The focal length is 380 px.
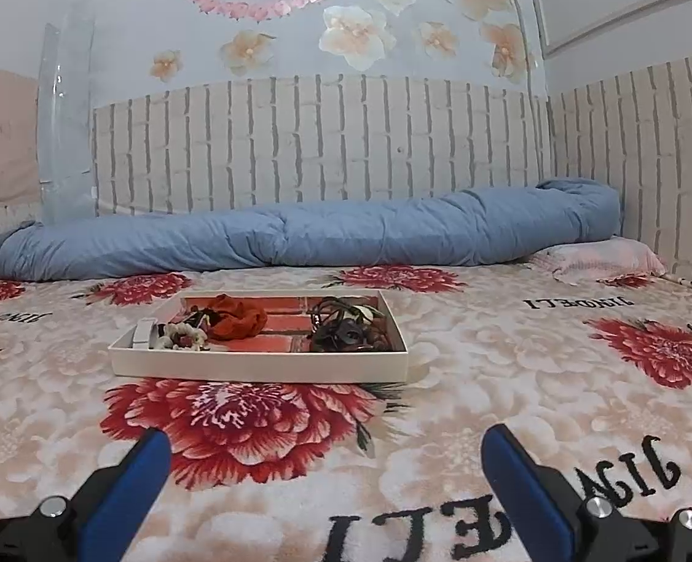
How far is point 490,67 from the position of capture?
4.150 feet

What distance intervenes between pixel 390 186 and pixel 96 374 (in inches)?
46.23

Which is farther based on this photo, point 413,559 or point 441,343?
point 441,343

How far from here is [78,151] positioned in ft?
3.88

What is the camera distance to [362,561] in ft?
0.54

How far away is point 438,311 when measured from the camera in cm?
54.9

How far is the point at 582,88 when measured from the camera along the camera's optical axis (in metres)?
1.07

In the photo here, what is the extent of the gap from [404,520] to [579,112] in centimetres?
147.6

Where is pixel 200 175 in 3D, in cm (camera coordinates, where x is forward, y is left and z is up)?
(127.8, 52.5, 39.6)

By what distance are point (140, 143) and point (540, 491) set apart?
5.023ft

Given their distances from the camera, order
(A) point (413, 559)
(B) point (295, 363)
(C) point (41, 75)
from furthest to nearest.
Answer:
1. (C) point (41, 75)
2. (B) point (295, 363)
3. (A) point (413, 559)

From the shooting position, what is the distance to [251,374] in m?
0.37

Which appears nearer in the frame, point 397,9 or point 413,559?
point 413,559

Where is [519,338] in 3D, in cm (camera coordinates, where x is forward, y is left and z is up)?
(46.2, -23.1, -7.2)

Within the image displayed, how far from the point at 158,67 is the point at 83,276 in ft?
2.84

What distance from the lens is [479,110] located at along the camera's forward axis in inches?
51.35

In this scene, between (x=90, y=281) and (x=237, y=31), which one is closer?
(x=90, y=281)

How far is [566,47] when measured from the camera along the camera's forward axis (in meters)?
1.09

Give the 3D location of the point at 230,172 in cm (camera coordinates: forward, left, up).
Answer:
(128.6, 40.9, 39.9)

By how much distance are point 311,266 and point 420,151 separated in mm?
689

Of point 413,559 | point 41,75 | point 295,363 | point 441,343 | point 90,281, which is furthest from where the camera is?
point 41,75

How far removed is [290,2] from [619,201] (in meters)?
1.35

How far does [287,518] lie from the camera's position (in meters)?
0.20
